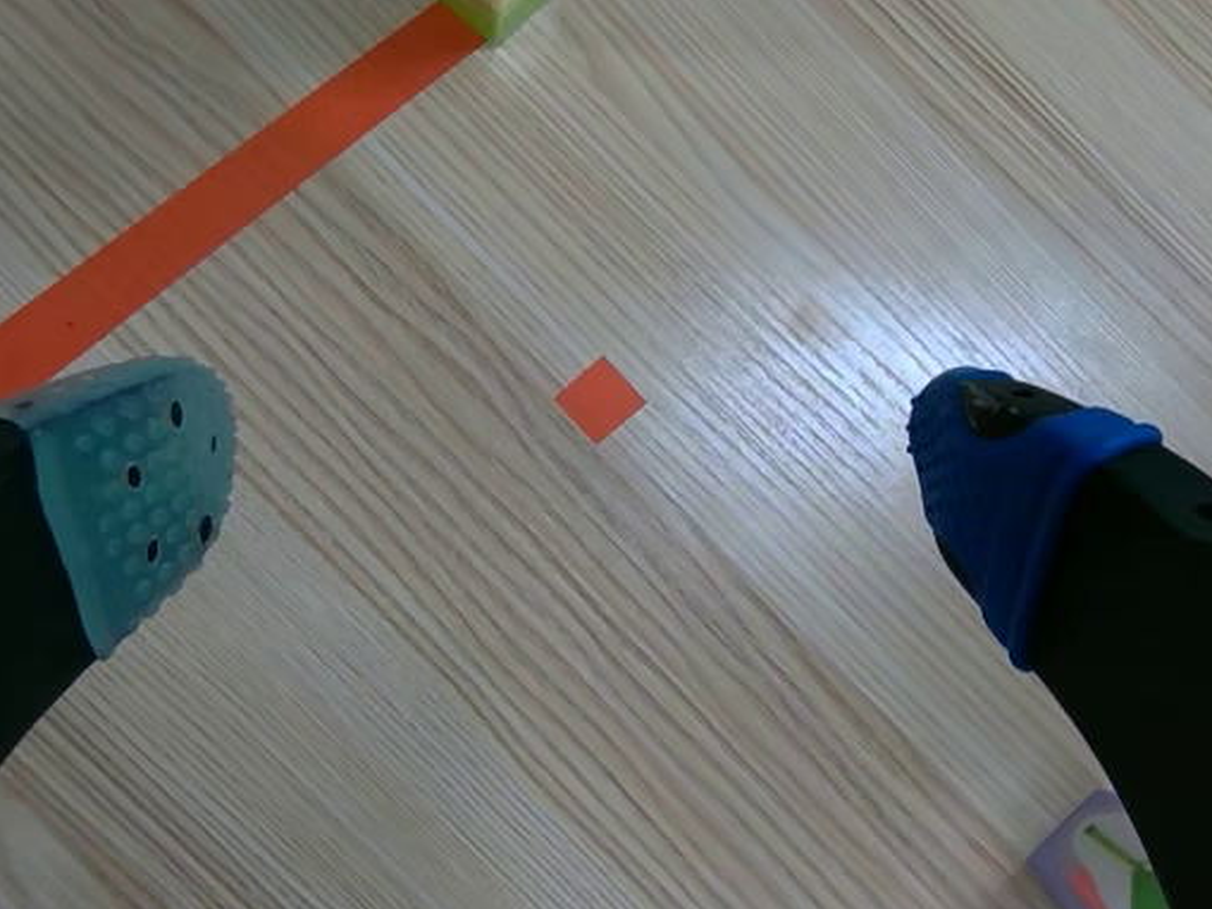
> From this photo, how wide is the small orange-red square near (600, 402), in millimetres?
About 19 mm.
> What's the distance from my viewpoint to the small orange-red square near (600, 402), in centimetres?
Roughly 27.6 cm.
